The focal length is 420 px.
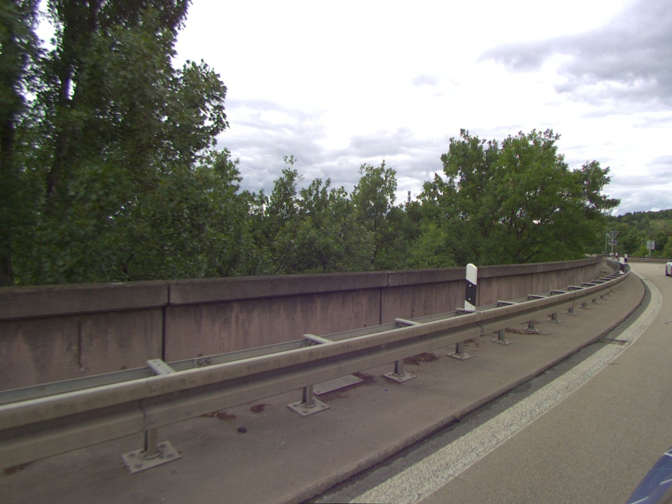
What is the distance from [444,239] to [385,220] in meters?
4.28

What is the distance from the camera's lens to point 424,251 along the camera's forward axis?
699 inches

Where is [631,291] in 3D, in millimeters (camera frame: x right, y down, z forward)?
(10238, 1304, 14242)

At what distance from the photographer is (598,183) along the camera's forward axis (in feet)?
69.9

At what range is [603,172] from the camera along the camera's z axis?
70.1 ft

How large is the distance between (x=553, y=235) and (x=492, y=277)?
47.0 feet

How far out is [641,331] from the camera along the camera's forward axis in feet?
25.6

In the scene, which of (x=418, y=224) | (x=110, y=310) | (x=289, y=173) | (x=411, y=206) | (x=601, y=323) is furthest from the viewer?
(x=411, y=206)

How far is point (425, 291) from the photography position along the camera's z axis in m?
6.63

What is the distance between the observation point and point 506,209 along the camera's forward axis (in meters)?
21.2

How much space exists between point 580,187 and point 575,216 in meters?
1.65

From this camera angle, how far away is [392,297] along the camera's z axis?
6018 mm

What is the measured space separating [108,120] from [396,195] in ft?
59.7

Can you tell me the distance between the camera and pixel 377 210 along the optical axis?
22.8 m

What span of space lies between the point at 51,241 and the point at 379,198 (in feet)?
58.3

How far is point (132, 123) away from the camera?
4150mm

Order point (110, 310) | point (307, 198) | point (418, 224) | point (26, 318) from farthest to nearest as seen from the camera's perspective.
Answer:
1. point (418, 224)
2. point (307, 198)
3. point (110, 310)
4. point (26, 318)

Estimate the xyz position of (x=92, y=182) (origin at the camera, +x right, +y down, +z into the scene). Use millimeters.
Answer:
(-2161, -599, 3733)

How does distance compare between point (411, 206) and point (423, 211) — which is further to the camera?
point (411, 206)

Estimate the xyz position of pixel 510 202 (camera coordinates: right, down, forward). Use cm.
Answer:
(808, -222, 1908)

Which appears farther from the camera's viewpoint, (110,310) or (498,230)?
(498,230)

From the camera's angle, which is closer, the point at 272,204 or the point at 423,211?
the point at 272,204

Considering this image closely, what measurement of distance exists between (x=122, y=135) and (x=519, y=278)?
8346 millimetres
